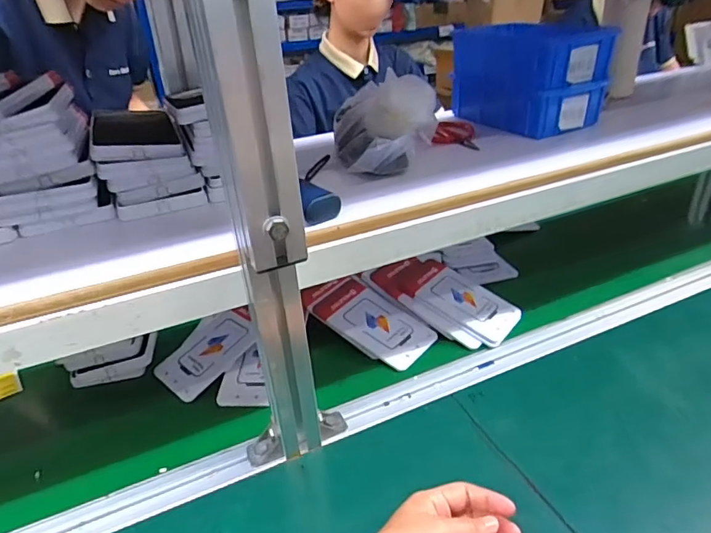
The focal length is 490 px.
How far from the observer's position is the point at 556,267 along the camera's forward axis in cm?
111.8

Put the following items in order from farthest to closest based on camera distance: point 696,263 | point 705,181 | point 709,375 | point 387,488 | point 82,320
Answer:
point 705,181 > point 696,263 > point 709,375 > point 387,488 > point 82,320

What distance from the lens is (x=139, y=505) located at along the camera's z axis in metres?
0.47

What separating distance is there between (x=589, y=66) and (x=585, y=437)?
450 mm

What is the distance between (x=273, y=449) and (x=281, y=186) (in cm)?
30.0

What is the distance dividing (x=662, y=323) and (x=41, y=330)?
713 mm

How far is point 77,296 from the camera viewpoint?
388 mm

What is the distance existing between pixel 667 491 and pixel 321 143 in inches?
19.96

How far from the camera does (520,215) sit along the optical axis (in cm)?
56.2

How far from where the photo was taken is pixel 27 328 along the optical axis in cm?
38.0

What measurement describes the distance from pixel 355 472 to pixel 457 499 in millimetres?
120

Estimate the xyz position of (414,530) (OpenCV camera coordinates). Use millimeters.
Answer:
(43, 195, 362)

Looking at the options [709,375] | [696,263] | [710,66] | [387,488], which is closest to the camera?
[387,488]

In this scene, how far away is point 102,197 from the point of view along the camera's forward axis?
0.49m

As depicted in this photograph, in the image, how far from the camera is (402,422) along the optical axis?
543 millimetres

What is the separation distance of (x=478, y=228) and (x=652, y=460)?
288 millimetres

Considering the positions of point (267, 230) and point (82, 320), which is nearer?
point (267, 230)

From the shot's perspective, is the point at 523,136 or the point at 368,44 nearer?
the point at 523,136

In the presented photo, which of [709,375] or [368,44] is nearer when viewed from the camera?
[709,375]

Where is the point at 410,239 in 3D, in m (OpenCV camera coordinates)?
(0.054, -0.027, 0.491)

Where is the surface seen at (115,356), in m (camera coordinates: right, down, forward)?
(-0.296, 0.111, 0.607)

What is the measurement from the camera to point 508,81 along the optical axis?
653 mm

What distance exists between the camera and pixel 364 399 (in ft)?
1.89
